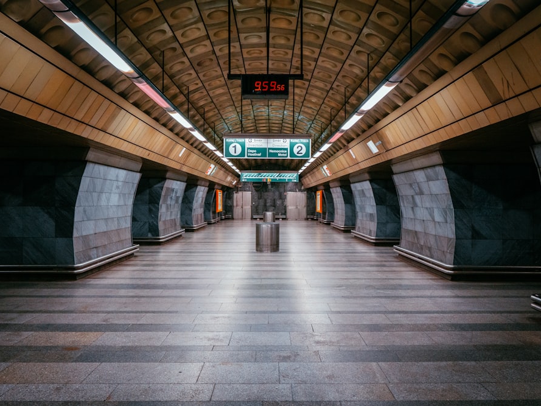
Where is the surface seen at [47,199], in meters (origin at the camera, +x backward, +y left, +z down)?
(-7.51, 5.00, -0.08)

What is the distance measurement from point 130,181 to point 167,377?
8.36 metres

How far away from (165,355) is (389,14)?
586 cm

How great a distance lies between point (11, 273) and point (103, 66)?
4.96m

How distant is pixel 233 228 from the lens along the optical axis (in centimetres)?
2213

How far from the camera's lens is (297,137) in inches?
416

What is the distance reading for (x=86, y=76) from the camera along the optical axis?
540 centimetres

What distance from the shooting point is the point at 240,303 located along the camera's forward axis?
18.9 ft

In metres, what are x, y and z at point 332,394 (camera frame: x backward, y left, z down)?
(-3.02, -0.55, 1.70)

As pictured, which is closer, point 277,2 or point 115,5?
point 115,5

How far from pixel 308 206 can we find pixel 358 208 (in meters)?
18.1

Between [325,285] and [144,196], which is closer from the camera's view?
[325,285]

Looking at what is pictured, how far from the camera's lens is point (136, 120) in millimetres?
7872

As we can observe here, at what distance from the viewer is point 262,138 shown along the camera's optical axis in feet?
34.3

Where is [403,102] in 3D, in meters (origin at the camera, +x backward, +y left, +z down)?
(-7.51, -2.92, -2.20)

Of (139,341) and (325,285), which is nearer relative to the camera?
(139,341)

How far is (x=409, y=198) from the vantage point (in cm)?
1034

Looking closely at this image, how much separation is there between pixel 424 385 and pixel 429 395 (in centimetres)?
17

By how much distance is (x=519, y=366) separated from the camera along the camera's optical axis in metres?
3.59

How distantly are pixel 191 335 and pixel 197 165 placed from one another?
39.8 feet

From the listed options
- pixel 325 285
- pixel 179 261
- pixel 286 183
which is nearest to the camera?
pixel 325 285

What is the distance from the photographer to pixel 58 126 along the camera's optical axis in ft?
17.7

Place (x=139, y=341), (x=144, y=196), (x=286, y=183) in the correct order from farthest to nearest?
1. (x=286, y=183)
2. (x=144, y=196)
3. (x=139, y=341)
